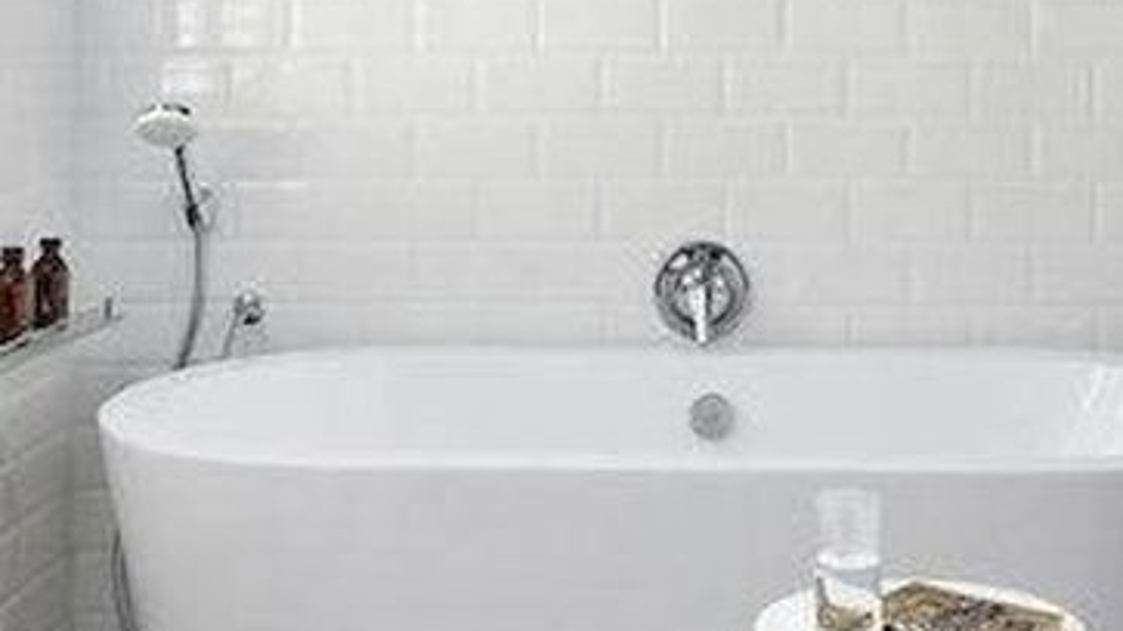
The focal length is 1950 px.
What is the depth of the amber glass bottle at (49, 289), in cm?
311.1
